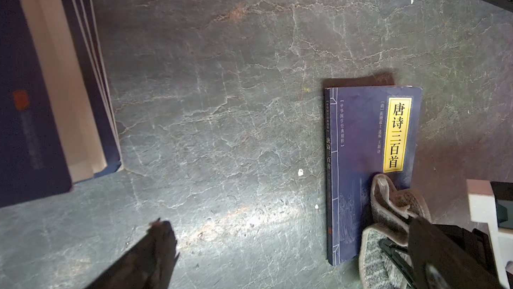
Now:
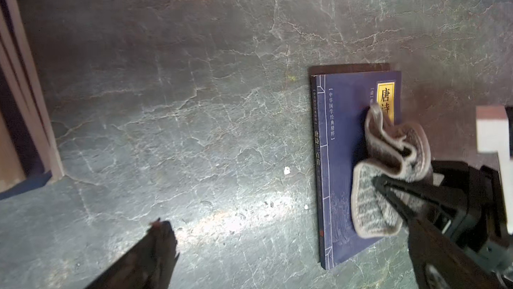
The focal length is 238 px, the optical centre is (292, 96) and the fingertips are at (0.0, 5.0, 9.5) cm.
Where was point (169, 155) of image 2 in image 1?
[203, 153]
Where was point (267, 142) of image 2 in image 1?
[284, 146]
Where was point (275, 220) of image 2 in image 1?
[289, 217]
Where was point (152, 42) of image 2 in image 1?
[193, 56]
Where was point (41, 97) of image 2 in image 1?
[110, 100]
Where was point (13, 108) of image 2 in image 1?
[101, 106]
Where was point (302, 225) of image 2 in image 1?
[313, 223]
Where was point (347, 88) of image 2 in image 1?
[356, 100]
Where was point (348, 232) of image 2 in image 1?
[354, 232]
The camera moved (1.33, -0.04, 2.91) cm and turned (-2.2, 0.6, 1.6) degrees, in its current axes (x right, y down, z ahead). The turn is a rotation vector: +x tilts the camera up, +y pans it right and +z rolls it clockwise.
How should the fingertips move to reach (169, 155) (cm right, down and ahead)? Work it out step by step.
In image 1: (203, 153)
Lens distortion: small
With the camera's turn undone = (203, 153) rotated by (2.2, -0.6, -1.6) degrees = (202, 146)
Shift in x = 202 - 169 = 33 px
Pixels from centre = 202 - 292 = -90 px
Depth = (focal length · move right - pixels from centre · move ahead) / shift = (238 · 1.33 - (-90) · 2.91) / 33 = (316.54 - (-261.9)) / 33 = 578.44 / 33 = 17.5 cm
Right of the camera ≈ -9.0 cm
Down from the camera ≈ 4.0 cm
Offset = (right, down, depth) - fingertips = (-9.0, 4.0, 17.5) - (0.0, 5.0, 9.5) = (-9.0, -1.0, 8.0) cm
If I closed now, would that point be between the fingertips? no
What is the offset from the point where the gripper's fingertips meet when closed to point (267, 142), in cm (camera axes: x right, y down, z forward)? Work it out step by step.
In image 1: (284, 146)
Lens distortion: small
With the camera's turn undone = (284, 146) rotated by (2.2, -0.6, -1.6) degrees = (283, 137)
Shift in x = 283 - 267 = 16 px
Pixels from centre = 283 - 292 = -9 px
Depth = (focal length · move right - pixels from centre · move ahead) / shift = (238 · 1.33 - (-9) · 2.91) / 16 = (316.54 - (-26.19)) / 16 = 342.73 / 16 = 21.4 cm
Right of the camera ≈ -2.2 cm
Down from the camera ≈ 3.9 cm
Offset = (right, down, depth) - fingertips = (-2.2, 3.9, 21.4) - (0.0, 5.0, 9.5) = (-2.2, -1.1, 11.9) cm
If I closed now, would that point be between the fingertips? no
